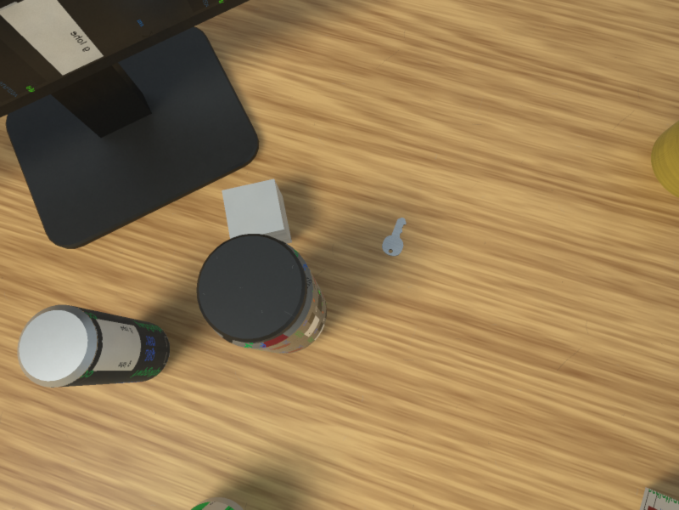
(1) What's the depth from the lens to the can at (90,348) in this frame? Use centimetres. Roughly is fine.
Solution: ~32 cm
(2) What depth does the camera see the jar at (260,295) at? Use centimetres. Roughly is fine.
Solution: ~31 cm
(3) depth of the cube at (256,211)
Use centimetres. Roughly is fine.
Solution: ~43 cm
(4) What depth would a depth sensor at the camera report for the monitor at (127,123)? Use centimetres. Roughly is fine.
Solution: ~49 cm
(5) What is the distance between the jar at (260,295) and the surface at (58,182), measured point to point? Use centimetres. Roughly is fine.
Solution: ~30 cm
